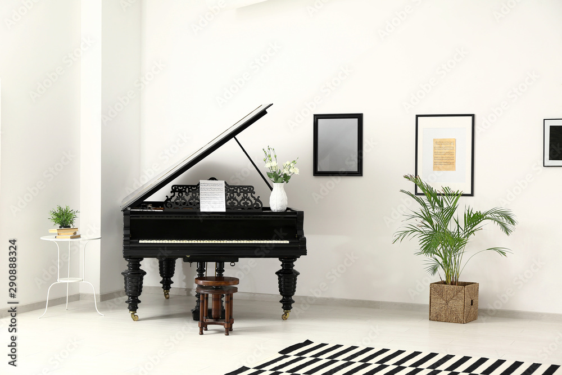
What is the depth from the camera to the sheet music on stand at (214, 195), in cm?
527.3
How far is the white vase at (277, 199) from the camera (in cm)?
533.2
